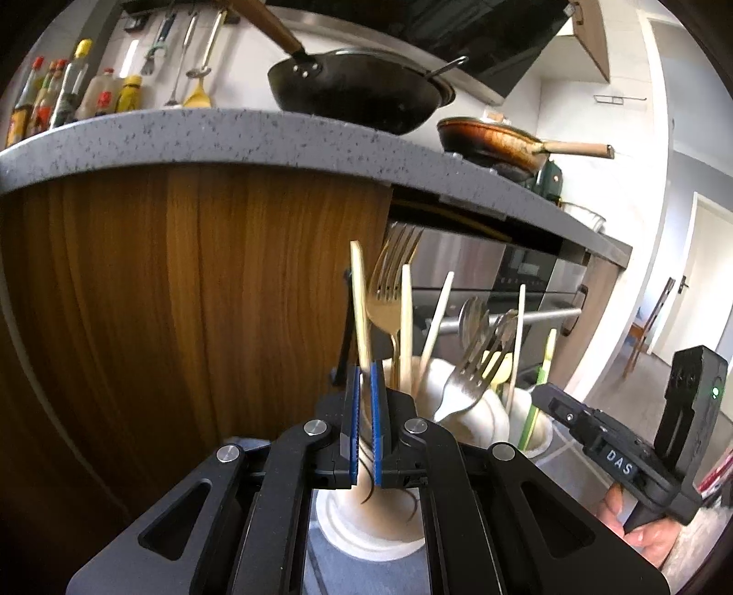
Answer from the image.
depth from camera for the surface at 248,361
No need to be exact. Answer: 28 cm
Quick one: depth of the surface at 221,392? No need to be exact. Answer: 29 cm
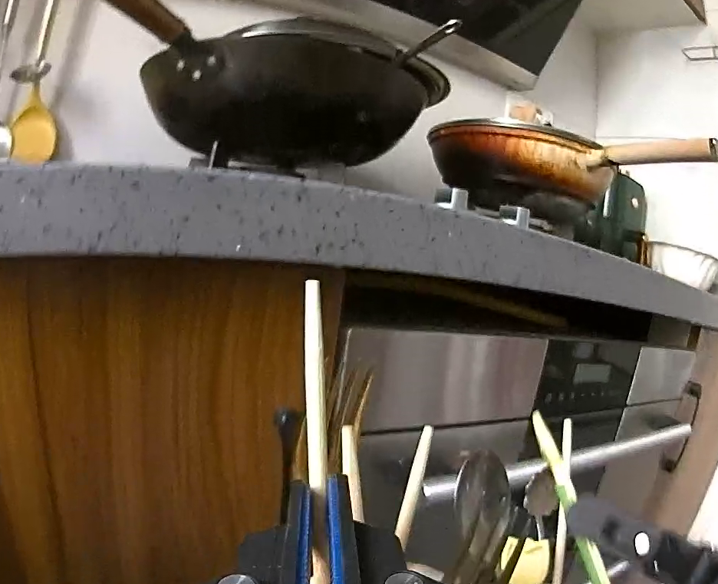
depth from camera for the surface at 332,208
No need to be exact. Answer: 25 cm
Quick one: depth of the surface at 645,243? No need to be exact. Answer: 94 cm
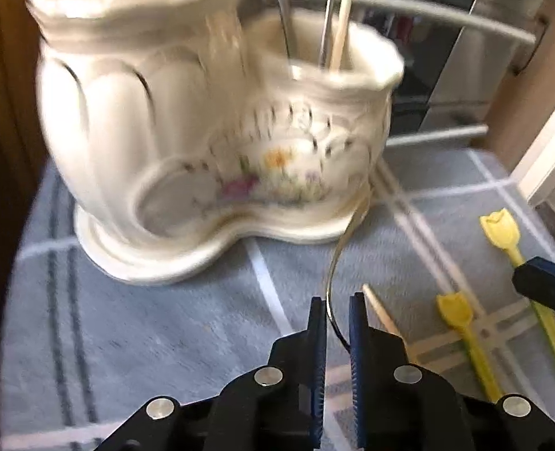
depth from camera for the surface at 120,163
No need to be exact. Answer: 11 cm
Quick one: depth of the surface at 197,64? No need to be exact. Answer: 10 cm
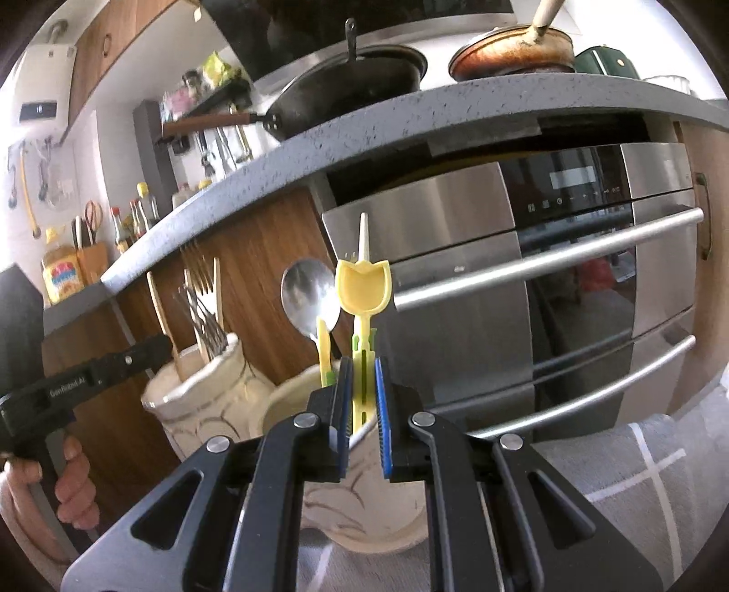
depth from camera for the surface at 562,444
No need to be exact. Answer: 15 cm
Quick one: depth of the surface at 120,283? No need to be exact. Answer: 34 cm
